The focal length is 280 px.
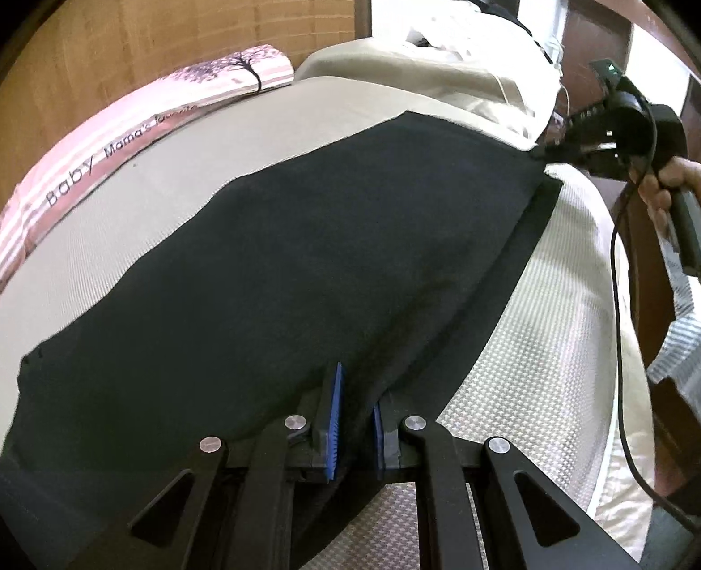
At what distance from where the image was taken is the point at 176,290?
155 mm

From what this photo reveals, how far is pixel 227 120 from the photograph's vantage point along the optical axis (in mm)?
336

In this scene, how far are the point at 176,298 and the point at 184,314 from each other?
0.051ft

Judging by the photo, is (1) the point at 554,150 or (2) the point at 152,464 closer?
(2) the point at 152,464

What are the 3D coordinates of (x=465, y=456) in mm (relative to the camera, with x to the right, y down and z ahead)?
(33, 48, 62)

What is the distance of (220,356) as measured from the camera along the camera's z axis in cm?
13.3

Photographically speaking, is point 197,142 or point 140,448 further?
point 197,142

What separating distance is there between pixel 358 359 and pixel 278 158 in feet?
0.715

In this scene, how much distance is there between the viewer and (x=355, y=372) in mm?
125

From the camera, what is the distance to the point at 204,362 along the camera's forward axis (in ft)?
0.426

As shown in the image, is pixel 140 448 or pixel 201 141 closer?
pixel 140 448

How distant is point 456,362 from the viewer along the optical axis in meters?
0.132

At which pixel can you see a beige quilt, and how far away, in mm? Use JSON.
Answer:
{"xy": [441, 70], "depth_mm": 495}

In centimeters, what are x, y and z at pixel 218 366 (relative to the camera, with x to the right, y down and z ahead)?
(-7.0, 4.2, 13.0)

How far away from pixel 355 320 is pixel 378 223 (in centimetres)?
7.8

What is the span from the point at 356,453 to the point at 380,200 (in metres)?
0.173

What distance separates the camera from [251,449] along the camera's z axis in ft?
0.221

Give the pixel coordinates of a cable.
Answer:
[618, 330]

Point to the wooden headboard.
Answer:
[128,48]

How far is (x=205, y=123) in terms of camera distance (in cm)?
33.7

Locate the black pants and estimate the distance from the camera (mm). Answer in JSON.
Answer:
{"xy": [307, 263], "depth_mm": 167}
